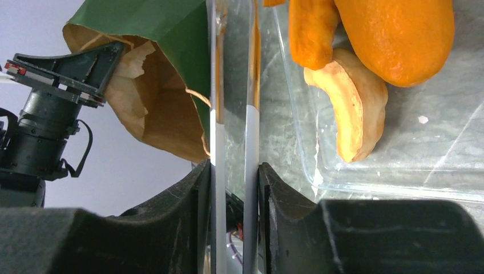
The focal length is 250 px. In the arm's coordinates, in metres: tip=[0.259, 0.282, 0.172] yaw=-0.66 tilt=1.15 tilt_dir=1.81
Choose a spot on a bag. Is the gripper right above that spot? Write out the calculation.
Bag: pixel (157, 93)
Spot straight below the gripper: (374, 137)
Gap right in the picture ≈ -0.339 m
Gap up in the picture ≈ 0.016 m
Picture right, in the arm's axes = (cos(yaw), sin(yaw)) = (cos(-0.66), sin(-0.66)) = (0.790, -0.613)
Picture up, in the arm's axes = (-sin(yaw), cos(yaw)) = (0.613, 0.790)
Move = gap right × picture right + gap up × picture up = -0.339 × (0.790, -0.613) + 0.016 × (0.613, 0.790) = (-0.258, 0.220) m
Target = tip + move = (0.259, 0.282) + (-0.258, 0.220) = (0.001, 0.502) m
Length of the move = √((-0.258)² + 0.220²) = 0.339 m
Lined up (within 0.02 m)? 0.339 ≥ 0.02, so no
